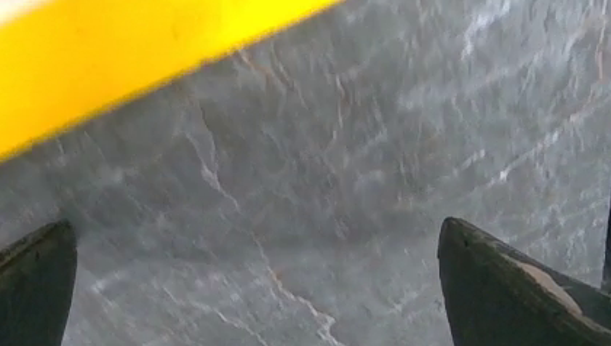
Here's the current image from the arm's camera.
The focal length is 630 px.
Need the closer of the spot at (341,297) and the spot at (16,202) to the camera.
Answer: The closer one is the spot at (16,202).
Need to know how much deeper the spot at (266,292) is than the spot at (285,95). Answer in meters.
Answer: 0.04 m more distance.
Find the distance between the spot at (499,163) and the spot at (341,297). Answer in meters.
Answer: My estimate is 0.06 m.
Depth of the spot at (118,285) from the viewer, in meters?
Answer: 0.16 m, roughly.
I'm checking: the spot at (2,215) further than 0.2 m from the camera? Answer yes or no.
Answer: no
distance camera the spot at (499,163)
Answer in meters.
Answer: Maybe 0.16 m.
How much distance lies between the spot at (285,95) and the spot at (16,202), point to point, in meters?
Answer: About 0.07 m, straight-line.
